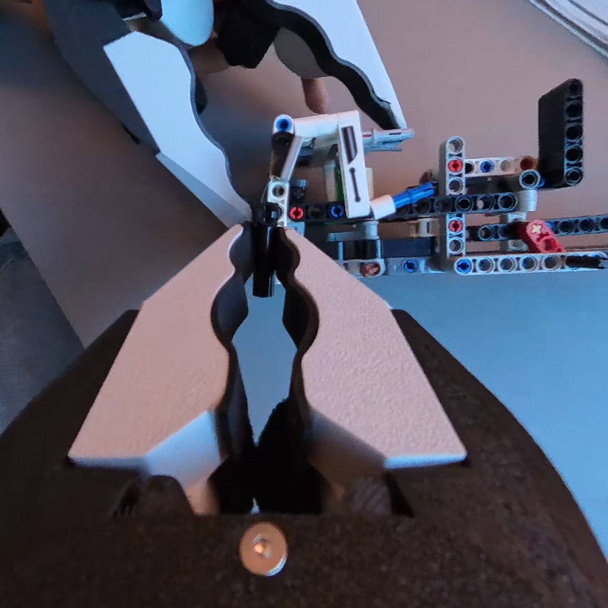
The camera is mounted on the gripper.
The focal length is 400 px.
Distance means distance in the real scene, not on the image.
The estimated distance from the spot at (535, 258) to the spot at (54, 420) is 17 cm.
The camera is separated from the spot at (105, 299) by 21 cm.
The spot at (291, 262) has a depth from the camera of 12 cm.
